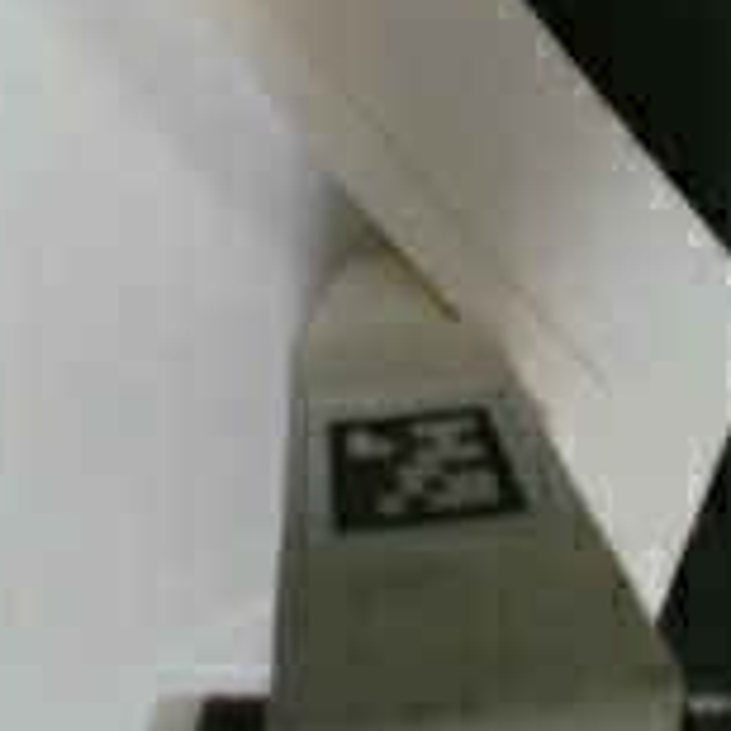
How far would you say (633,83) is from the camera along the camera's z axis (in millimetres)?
140

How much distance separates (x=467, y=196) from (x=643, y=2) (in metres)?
0.050

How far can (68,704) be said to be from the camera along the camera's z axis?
0.151 m

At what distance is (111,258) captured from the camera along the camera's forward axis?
13.8cm

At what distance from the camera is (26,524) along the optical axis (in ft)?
0.476

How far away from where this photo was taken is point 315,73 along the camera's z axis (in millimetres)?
110

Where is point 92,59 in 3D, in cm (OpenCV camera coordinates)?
(-4.7, -3.0, 13.2)

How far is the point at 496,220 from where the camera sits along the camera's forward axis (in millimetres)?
114

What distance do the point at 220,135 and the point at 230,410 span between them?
0.096 feet

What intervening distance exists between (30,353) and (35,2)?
0.035m

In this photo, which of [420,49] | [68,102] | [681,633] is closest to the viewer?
[420,49]

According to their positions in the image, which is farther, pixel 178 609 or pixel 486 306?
pixel 178 609

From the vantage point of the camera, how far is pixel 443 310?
11.9 centimetres

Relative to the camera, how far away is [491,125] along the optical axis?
11.2 centimetres

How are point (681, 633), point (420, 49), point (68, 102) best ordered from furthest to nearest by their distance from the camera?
point (681, 633), point (68, 102), point (420, 49)

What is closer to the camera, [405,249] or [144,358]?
[405,249]

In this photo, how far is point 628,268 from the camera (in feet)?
0.381

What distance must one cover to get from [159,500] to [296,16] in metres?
0.064

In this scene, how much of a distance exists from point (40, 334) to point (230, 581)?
0.044 metres

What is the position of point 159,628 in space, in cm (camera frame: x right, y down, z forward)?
(-4.1, 2.9, 15.0)

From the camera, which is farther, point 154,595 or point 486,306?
point 154,595

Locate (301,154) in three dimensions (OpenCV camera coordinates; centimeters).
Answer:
(-1.2, -2.2, 13.7)

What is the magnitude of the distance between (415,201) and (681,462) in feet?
0.165
